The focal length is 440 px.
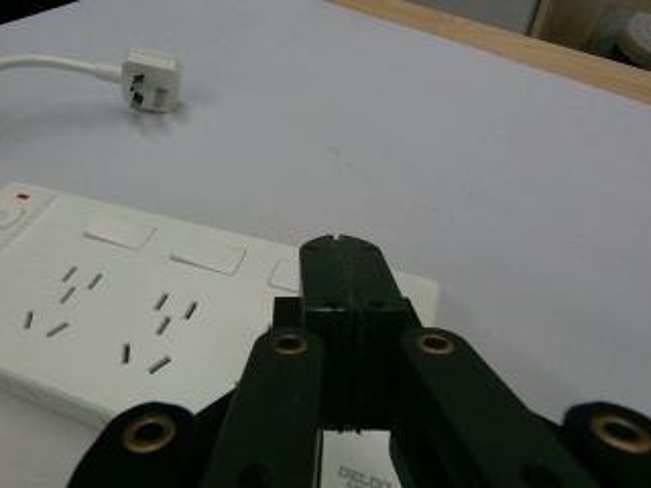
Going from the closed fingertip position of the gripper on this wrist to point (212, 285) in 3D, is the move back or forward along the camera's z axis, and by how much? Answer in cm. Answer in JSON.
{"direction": "forward", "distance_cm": 5.6}

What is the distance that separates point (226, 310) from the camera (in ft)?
0.529

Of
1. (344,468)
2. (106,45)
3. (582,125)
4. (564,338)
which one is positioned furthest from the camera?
(106,45)

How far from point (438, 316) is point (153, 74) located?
8.90 inches

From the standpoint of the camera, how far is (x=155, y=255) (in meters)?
0.179

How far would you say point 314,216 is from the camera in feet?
0.747

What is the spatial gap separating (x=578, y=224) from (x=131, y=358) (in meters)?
0.211

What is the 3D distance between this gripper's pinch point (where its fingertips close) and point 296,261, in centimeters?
6.6

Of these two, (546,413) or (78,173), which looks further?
(78,173)

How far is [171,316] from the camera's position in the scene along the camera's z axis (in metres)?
0.159

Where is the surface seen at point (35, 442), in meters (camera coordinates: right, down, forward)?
(-0.103, 0.071, 0.151)

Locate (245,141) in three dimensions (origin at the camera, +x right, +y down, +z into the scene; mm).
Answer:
(-50, -64, 274)

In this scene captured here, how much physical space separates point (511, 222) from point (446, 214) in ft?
0.103

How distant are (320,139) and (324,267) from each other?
19.5cm

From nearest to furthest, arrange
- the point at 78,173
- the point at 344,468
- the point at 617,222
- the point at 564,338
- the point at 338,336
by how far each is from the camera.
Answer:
1. the point at 338,336
2. the point at 344,468
3. the point at 564,338
4. the point at 617,222
5. the point at 78,173

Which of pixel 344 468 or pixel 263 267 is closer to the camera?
pixel 344 468

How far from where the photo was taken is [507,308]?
191mm

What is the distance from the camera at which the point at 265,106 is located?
30.0cm

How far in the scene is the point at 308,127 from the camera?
0.929ft

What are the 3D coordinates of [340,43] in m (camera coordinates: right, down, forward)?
(0.012, -0.164, 0.363)

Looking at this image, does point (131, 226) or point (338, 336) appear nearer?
point (338, 336)

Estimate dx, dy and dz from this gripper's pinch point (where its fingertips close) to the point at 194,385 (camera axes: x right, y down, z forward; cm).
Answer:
(-4.5, 4.0, 2.9)

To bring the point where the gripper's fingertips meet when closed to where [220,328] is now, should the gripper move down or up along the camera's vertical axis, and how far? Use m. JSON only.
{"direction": "down", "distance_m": 0.024}

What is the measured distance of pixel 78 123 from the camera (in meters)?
0.290

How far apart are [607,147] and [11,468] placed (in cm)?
32.5

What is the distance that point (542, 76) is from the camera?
0.321m

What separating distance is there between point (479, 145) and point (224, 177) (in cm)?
15.1
